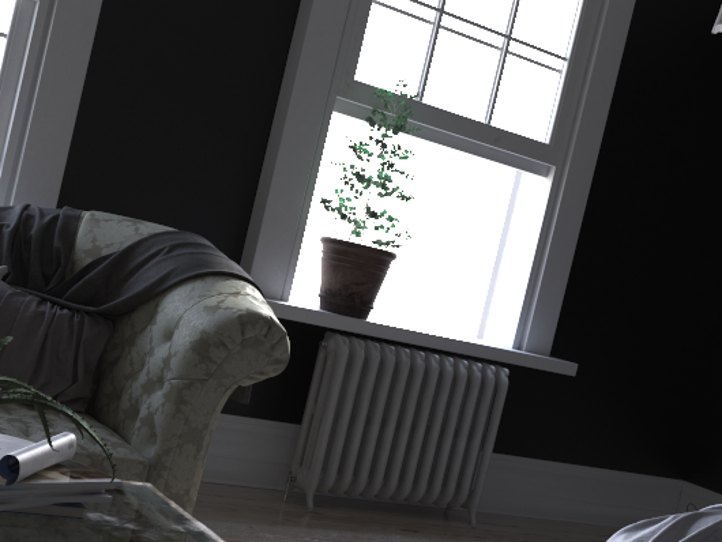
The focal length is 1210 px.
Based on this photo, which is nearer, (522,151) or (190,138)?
(190,138)

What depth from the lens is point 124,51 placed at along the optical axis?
5266 mm

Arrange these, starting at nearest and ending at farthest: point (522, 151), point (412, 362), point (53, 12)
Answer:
point (53, 12) → point (412, 362) → point (522, 151)

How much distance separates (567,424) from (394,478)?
143 cm

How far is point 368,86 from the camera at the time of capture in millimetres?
5758

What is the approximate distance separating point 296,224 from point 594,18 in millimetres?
2035

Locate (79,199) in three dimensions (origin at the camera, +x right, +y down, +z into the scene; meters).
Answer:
(-1.21, -0.31, 5.25)

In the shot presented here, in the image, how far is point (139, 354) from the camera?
13.5 feet

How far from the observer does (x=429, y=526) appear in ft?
19.1

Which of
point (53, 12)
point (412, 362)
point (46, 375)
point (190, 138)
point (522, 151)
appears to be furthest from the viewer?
point (522, 151)

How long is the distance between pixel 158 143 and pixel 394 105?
1.17 m

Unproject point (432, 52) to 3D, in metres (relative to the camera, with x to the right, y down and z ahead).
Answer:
(0.35, -1.06, 5.93)

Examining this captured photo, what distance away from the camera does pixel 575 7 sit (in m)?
6.34

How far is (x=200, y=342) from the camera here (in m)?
3.82

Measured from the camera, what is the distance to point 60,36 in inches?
196

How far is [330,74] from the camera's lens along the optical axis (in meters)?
5.61

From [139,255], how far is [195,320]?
546 millimetres

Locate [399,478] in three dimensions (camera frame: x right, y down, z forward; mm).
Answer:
(191, 1021, 5897)

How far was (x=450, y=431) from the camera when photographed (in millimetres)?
5908

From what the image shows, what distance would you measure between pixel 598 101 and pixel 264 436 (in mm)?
2498

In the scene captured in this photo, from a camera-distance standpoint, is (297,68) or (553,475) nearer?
(297,68)

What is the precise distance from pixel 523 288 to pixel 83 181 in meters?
2.40

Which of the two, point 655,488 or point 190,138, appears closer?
point 190,138
